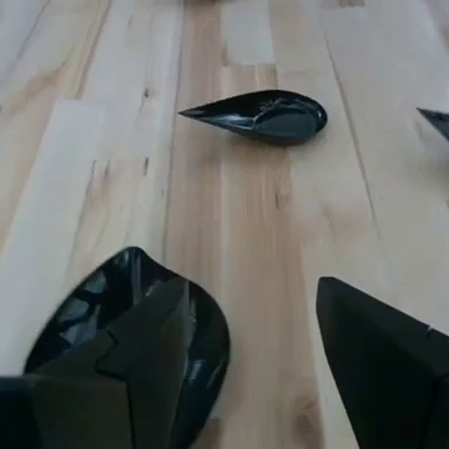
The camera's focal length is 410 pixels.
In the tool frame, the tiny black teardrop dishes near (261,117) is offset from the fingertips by 1.8 cm to the right, 3.3 cm up and 18.6 cm forward.
